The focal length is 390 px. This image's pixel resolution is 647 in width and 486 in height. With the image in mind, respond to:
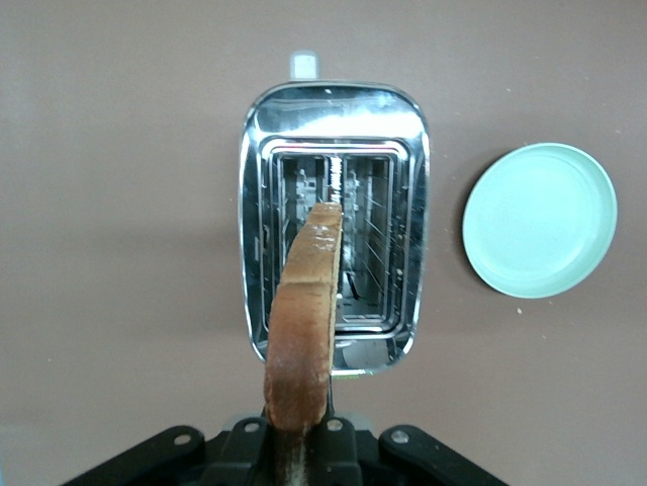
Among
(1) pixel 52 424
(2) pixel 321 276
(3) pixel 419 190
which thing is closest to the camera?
(2) pixel 321 276

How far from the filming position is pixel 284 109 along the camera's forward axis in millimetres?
294

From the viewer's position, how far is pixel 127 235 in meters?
0.489

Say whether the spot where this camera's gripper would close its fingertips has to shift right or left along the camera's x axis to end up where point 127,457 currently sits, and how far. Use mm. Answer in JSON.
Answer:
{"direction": "left", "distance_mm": 42}

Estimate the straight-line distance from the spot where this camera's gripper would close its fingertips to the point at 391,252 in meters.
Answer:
0.184

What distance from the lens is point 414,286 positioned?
1.103 ft

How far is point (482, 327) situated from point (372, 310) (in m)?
0.279

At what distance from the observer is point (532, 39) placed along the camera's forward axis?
1.521 ft

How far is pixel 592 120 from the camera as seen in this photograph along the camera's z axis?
0.489 metres

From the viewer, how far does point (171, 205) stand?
1.586ft

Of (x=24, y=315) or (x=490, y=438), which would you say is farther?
(x=490, y=438)

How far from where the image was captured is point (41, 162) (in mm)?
465

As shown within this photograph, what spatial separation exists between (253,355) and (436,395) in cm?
26.9

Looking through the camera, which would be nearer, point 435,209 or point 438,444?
point 438,444

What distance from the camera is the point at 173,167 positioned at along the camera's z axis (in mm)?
474

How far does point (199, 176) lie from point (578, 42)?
1.592 feet

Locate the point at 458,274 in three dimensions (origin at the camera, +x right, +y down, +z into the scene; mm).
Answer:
(177, 37, 525)

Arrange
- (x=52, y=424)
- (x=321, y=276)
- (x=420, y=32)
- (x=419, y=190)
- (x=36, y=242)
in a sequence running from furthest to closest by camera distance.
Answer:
(x=52, y=424)
(x=36, y=242)
(x=420, y=32)
(x=419, y=190)
(x=321, y=276)

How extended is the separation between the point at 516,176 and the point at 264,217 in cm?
34.5

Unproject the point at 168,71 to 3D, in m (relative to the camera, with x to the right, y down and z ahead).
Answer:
(-0.183, -0.203, 0.450)

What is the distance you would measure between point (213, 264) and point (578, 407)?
572mm

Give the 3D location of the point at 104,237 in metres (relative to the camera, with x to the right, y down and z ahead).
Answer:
(-0.279, -0.012, 0.488)

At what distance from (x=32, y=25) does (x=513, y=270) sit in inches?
25.31

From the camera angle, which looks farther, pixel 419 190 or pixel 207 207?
pixel 207 207

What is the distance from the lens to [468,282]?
1.736ft

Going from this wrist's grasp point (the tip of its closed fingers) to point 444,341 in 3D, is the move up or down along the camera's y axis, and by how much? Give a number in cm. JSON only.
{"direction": "down", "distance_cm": 7.0}

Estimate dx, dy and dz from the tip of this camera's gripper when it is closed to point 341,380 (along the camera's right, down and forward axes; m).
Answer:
(0.031, 0.125, 0.388)
